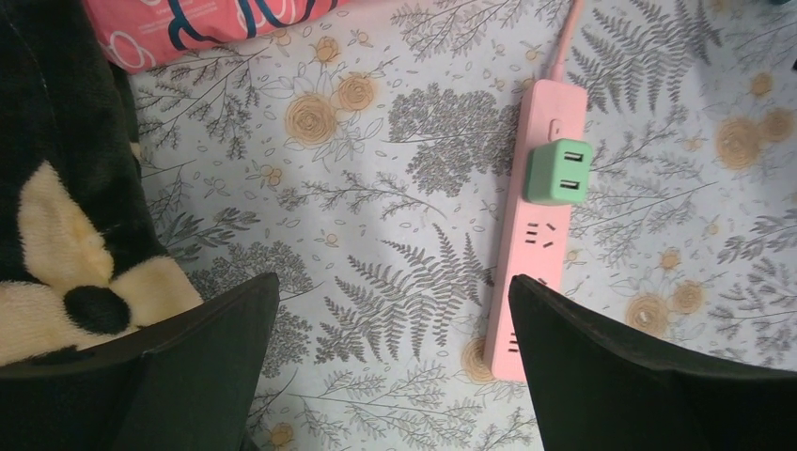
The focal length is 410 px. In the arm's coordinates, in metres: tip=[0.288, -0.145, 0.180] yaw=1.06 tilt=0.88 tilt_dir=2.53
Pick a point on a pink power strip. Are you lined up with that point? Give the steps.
Pink power strip: at (554, 99)
Where the gripper would land if lowered straight down: (372, 253)
Gap right in the picture ~ 0.136 m
Gap up in the picture ~ 0.116 m
Picture right, in the arm's axes = (cos(yaw), sin(yaw)) = (cos(1.06), sin(1.06)) = (0.489, 0.872)
Picture up, in the arm's axes = (-sin(yaw), cos(yaw)) = (-0.872, 0.489)
Move = gap right * picture right + gap up * picture up = 0.136 * (0.489, 0.872) + 0.116 * (-0.872, 0.489) = (-0.035, 0.175) m
New position = tip + move = (0.288, -0.145) + (-0.035, 0.175) = (0.253, 0.030) m
Length of the move = sqrt((-0.035)**2 + 0.175**2) = 0.178 m
Lined up (within 0.02 m)? 0.178 >= 0.02, so no
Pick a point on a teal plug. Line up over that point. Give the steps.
Teal plug: at (560, 160)
Where the gripper would land if lowered straight down: (372, 253)
Gap right in the picture ~ 0.115 m
Gap up in the picture ~ 0.062 m
Picture right, in the arm's axes = (cos(yaw), sin(yaw)) = (cos(1.06), sin(1.06)) = (0.489, 0.872)
Picture up, in the arm's axes = (-sin(yaw), cos(yaw)) = (-0.872, 0.489)
Move = gap right * picture right + gap up * picture up = 0.115 * (0.489, 0.872) + 0.062 * (-0.872, 0.489) = (0.002, 0.131) m
New position = tip + move = (0.288, -0.145) + (0.002, 0.131) = (0.290, -0.014) m
Length of the move = sqrt(0.002**2 + 0.131**2) = 0.131 m
Lined up before the move (within 0.02 m)? 0.131 >= 0.02, so no
